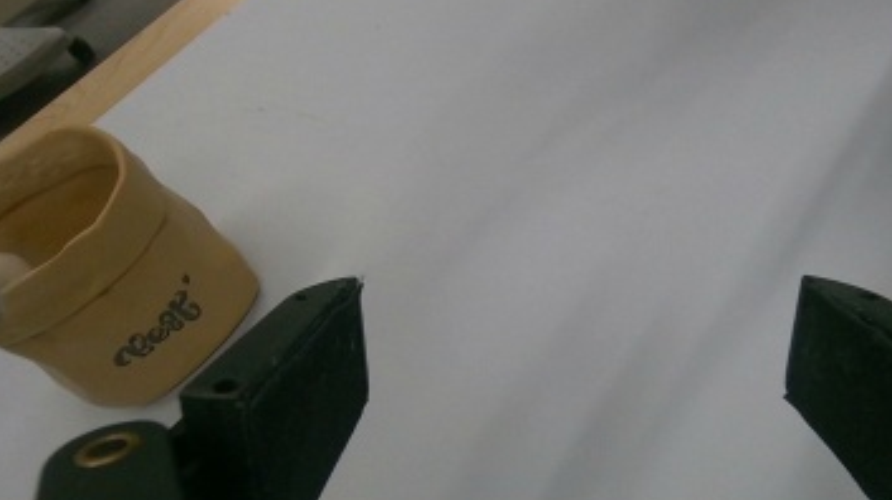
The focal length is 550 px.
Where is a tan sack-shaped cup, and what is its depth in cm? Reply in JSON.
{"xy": [120, 294], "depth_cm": 18.2}
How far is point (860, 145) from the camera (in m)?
0.219
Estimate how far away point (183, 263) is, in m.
0.199
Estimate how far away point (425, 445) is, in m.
0.194
